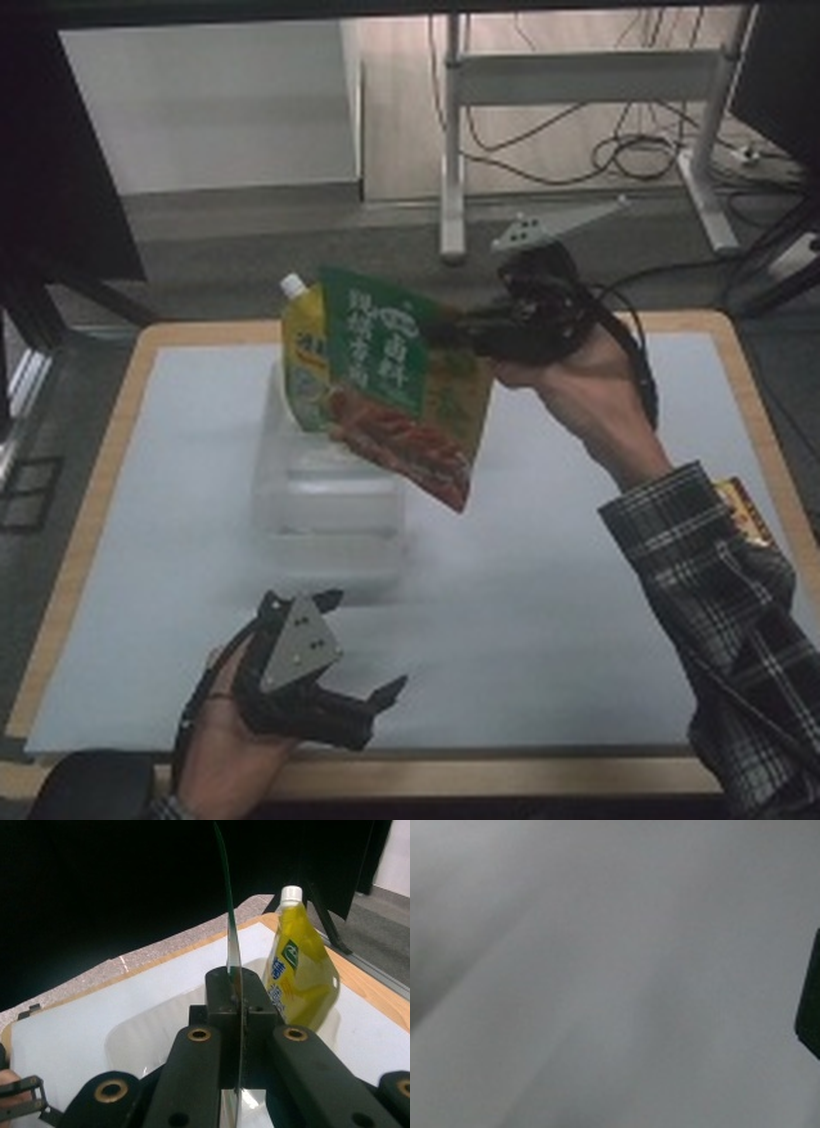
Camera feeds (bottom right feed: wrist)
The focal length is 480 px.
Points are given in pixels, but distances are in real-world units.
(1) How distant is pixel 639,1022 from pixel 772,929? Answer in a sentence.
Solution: Pixel 639,1022 lies at a distance from pixel 772,929 of about 6.8 centimetres.
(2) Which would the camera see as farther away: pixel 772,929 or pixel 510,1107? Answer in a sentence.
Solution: In terms of distance to the camera, between pixel 772,929 and pixel 510,1107 the larger belongs to pixel 772,929.
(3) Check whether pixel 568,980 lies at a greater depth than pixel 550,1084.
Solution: yes
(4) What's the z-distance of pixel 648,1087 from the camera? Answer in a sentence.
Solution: The z-distance from the camera to pixel 648,1087 is 15.4 centimetres.
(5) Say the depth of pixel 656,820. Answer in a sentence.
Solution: The estimated depth of pixel 656,820 from the camera is 23.4 centimetres.
